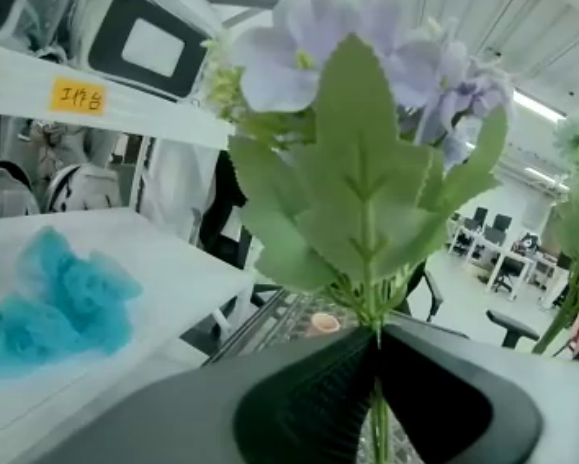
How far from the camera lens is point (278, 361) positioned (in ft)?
0.26

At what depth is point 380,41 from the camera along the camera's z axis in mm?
78

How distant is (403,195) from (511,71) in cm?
335.9

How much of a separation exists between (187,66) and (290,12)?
0.53 meters

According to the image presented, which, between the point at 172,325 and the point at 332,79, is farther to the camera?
the point at 172,325

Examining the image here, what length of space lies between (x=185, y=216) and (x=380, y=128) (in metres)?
1.03

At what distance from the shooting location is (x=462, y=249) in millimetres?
3818

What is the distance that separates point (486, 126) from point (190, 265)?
0.82 metres

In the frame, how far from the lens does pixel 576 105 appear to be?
4.466ft

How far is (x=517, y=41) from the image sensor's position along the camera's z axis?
1.25 m

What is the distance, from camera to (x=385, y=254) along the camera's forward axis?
91 mm

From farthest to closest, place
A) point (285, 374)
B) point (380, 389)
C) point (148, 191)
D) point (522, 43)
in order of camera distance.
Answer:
point (522, 43), point (148, 191), point (380, 389), point (285, 374)

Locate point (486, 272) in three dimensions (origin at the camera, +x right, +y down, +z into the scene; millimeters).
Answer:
(3192, 759, 3232)

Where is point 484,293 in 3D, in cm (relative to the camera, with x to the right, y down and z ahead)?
(279.1, 100.0, 285.7)

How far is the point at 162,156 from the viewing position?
99.6 centimetres

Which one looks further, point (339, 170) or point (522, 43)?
point (522, 43)

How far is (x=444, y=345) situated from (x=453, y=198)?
0.191 ft

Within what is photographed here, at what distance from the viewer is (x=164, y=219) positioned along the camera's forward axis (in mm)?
998

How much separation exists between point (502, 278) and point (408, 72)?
444.8 cm

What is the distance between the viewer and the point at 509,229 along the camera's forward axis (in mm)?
2950

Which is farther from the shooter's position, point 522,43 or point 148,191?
point 522,43

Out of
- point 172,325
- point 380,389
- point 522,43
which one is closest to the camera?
point 380,389

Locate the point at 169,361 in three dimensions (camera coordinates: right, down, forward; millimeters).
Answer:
(-459, 470, 884)
